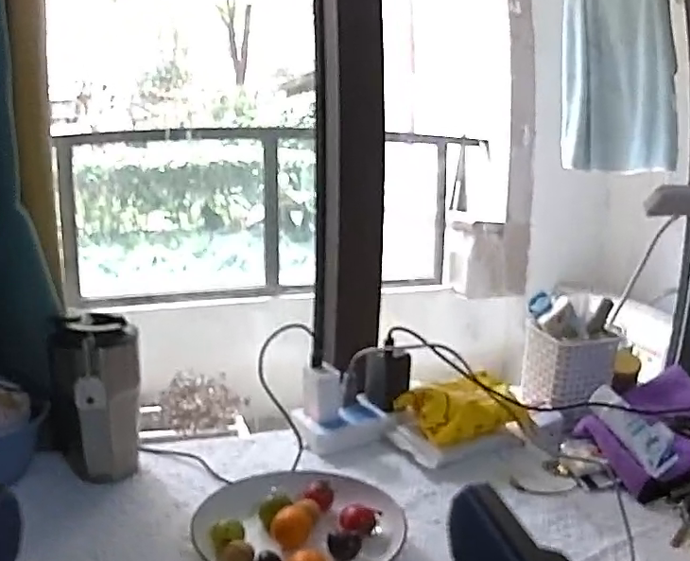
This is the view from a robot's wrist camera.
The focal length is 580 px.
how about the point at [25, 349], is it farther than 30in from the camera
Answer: No
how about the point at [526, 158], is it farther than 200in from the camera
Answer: No
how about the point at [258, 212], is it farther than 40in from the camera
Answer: Yes
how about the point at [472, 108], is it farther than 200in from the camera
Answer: No
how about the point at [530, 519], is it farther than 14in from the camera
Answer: Yes
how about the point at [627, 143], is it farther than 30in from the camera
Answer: Yes
